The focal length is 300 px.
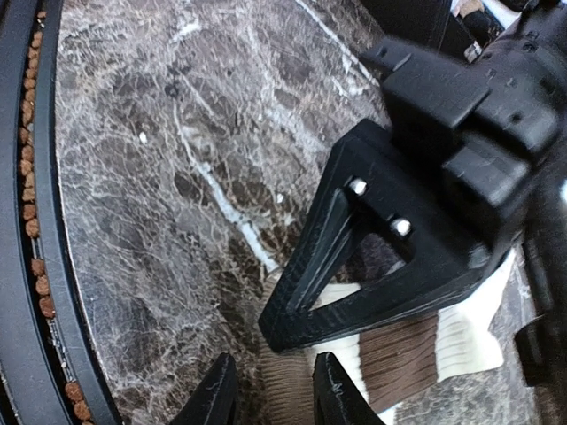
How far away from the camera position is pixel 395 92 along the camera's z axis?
2.74 inches

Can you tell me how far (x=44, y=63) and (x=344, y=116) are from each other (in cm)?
18.5

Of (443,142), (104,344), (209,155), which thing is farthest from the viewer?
(209,155)

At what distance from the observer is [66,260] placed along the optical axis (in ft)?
0.32

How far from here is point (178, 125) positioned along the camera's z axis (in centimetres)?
13.8

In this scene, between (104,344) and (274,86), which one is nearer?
(104,344)

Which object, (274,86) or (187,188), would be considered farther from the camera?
(274,86)

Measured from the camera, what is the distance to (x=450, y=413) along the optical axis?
0.14 metres

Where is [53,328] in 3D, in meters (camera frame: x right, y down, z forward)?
(-0.084, 0.044, 0.088)

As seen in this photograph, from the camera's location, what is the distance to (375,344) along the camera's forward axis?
13.5 centimetres

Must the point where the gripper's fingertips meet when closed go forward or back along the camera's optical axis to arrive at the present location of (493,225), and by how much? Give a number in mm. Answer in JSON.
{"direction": "back", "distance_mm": 38}

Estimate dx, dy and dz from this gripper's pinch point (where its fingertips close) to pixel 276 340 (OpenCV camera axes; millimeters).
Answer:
(0, -6, 10)

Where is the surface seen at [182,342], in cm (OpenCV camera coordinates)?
(-3.6, 5.0, 10.6)

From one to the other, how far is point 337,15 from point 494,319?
1.014 ft

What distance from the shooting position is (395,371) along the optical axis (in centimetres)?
13.6

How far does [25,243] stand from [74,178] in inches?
1.38

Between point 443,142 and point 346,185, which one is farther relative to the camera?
point 346,185

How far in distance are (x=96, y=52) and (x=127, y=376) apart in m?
0.16

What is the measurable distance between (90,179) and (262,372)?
10.8cm

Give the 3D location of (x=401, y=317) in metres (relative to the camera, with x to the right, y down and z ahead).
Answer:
(0.042, 0.035, 0.091)

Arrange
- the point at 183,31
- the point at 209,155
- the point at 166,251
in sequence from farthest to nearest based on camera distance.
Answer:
the point at 183,31 → the point at 209,155 → the point at 166,251

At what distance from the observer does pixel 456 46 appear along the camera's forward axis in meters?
0.21

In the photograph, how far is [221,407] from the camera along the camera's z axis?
0.226 ft

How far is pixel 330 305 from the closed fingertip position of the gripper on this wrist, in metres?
0.03

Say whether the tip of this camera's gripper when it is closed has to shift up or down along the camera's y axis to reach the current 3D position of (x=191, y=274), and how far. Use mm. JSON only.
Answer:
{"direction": "up", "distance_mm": 27}

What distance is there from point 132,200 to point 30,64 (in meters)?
0.11

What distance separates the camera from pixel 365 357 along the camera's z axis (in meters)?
0.13
